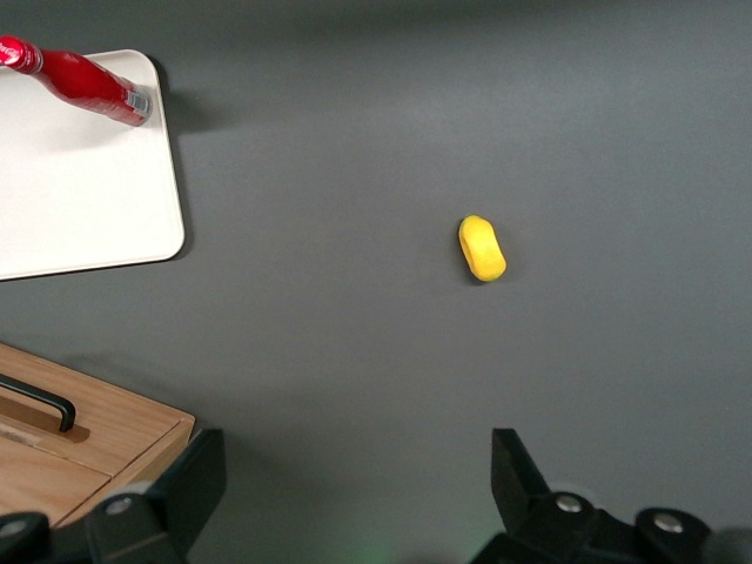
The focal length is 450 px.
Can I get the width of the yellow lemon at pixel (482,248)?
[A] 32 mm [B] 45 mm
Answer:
[B]
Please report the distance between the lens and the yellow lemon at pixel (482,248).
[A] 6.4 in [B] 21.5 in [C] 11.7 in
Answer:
[B]
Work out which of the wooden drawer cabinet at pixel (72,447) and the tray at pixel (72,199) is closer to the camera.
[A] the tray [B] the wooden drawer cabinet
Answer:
[B]
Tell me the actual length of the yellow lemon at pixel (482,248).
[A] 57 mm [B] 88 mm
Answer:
[B]
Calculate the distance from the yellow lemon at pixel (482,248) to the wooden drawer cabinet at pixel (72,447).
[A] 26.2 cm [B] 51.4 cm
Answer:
[B]
